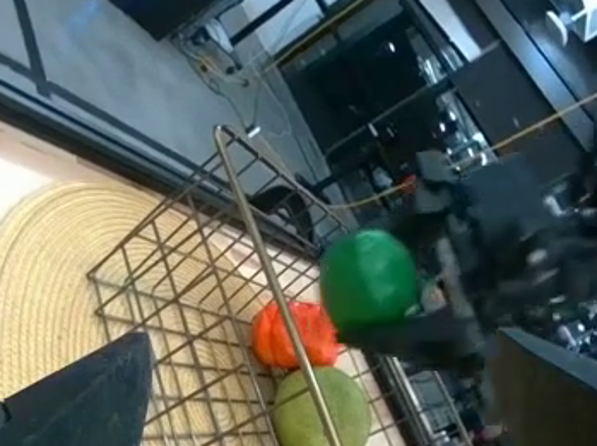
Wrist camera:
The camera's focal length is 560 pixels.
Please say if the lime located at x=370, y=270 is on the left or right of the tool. Hmm, right.
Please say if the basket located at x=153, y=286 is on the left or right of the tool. Hmm, left.
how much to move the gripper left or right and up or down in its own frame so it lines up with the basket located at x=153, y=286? You'd move 9.3 cm to the left and 9.4 cm down.
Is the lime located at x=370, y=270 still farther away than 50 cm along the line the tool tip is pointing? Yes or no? no
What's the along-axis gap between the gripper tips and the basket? Estimated 26.1 cm.
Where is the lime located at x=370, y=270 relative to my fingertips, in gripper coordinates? Measured from the fingertips in the tool frame, the lime located at x=370, y=270 lies 4.7 cm to the right, 6.1 cm down and 20.6 cm forward.
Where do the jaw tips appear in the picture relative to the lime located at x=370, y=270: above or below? In the picture, the jaw tips are below the lime located at x=370, y=270.
